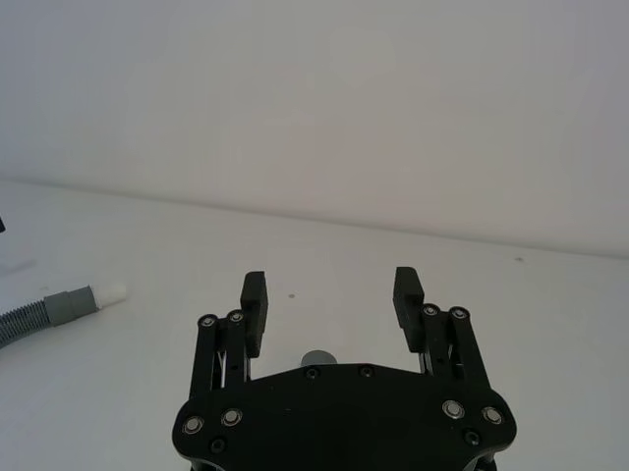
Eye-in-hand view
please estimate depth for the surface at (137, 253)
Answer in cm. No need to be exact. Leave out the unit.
44

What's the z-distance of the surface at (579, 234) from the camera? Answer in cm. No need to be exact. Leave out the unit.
42

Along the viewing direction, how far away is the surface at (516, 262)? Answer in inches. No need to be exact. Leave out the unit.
16

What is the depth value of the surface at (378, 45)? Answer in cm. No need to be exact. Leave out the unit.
38

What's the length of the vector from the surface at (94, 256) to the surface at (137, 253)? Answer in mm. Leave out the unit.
48

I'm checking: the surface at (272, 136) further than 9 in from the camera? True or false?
True

